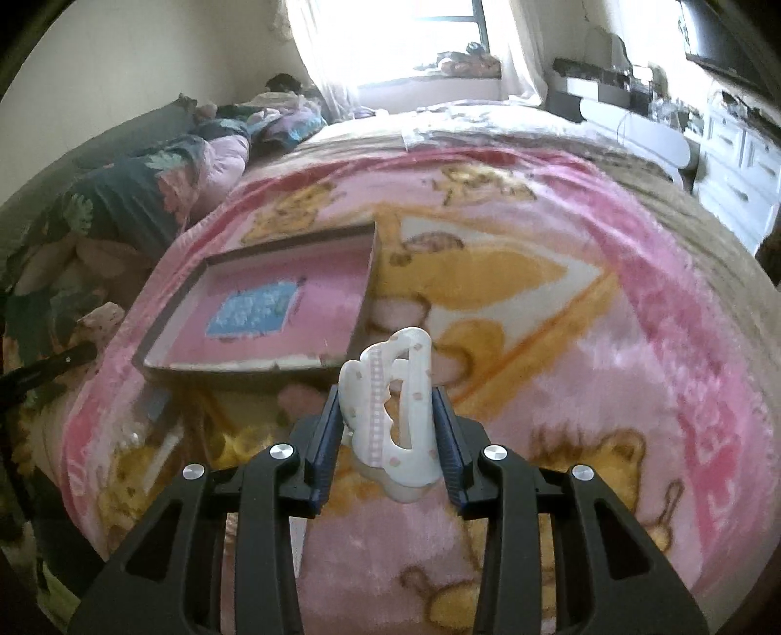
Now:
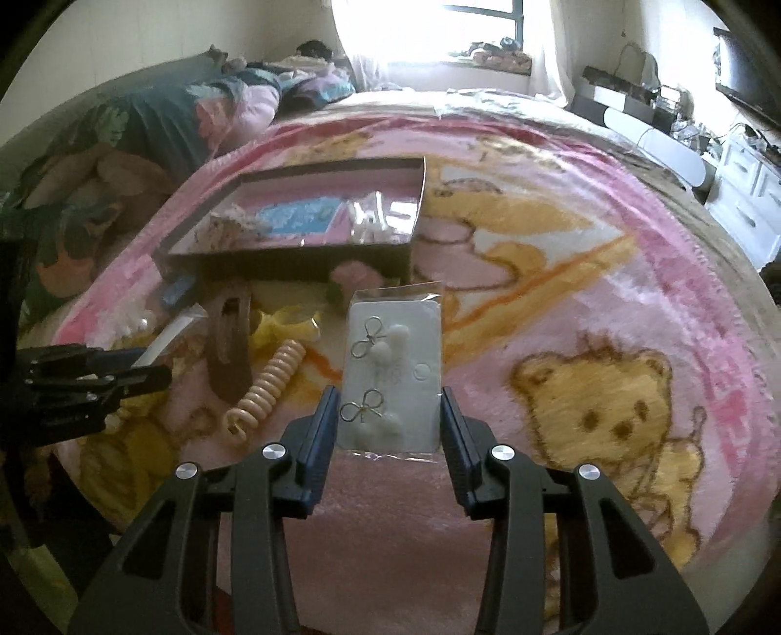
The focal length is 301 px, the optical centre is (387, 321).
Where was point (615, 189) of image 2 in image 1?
[593, 208]
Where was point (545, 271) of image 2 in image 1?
[504, 354]
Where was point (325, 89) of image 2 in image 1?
[294, 128]
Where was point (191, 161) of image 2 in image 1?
[161, 239]
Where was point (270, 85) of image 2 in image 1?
[237, 133]
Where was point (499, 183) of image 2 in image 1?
[462, 233]
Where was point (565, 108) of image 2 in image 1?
[539, 107]
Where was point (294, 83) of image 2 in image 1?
[262, 126]
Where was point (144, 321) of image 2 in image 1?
[135, 435]
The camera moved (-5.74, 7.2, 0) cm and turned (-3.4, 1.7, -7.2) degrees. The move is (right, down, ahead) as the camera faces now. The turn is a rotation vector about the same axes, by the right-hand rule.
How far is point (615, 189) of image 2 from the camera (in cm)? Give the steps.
Same point in image 1: (593, 208)
Lens distortion: too large to triangulate
Depth by eye ≈ 38.5 cm
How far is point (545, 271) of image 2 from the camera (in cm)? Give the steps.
Same point in image 1: (504, 354)
Lens distortion: too large to triangulate
Depth by eye ≈ 24.8 cm
